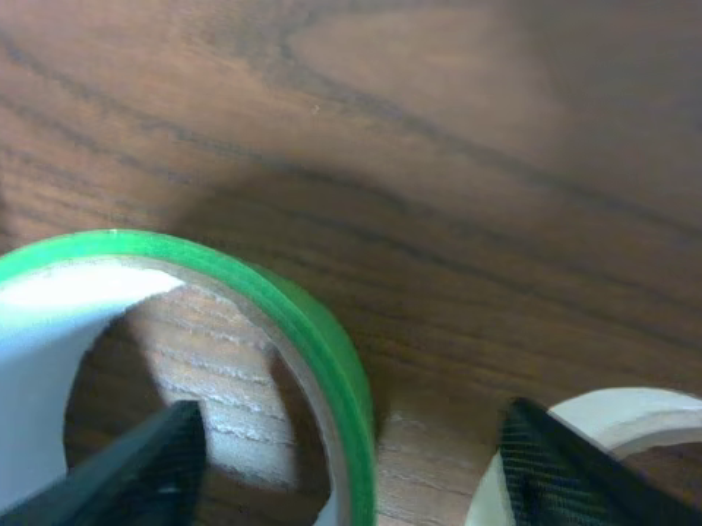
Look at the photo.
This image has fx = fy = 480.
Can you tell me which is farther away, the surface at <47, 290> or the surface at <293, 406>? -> The surface at <293, 406>
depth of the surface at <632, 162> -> 127 millimetres
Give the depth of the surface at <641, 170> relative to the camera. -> 127 millimetres
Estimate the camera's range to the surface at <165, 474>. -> 79 millimetres
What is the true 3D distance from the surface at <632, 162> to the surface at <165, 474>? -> 133 millimetres
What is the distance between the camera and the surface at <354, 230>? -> 128 millimetres
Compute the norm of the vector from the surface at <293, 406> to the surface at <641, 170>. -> 112 millimetres
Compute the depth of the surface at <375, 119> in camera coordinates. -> 131 millimetres
